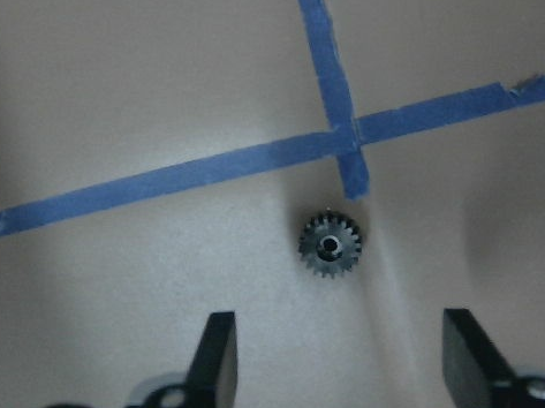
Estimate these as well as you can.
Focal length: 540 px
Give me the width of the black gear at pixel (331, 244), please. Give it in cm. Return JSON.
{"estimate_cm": 2.2}
